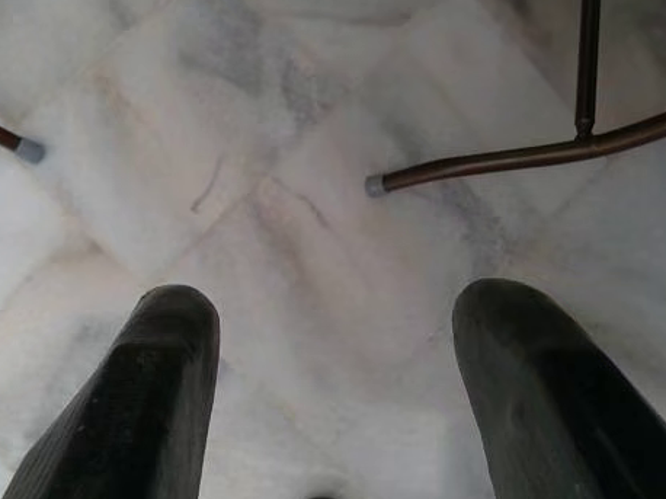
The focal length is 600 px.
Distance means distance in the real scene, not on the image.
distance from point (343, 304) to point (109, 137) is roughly 36.1 centimetres
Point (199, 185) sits 72.9 centimetres from the camera.
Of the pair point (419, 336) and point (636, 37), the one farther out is point (636, 37).
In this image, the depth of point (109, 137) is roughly 74.2 centimetres.
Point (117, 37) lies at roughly 78.7 centimetres from the camera.
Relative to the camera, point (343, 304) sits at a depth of 69.7 centimetres.
